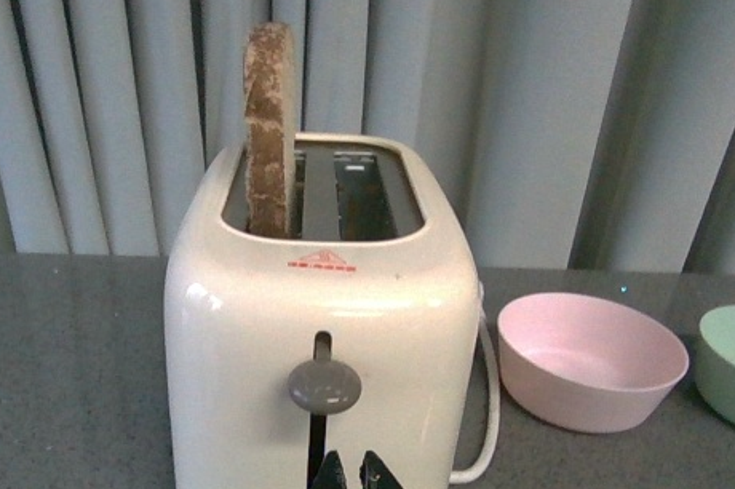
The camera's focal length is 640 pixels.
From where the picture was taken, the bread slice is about 27.0 centimeters away.
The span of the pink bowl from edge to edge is 10.6 centimeters.
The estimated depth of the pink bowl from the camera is 46.2 centimeters.
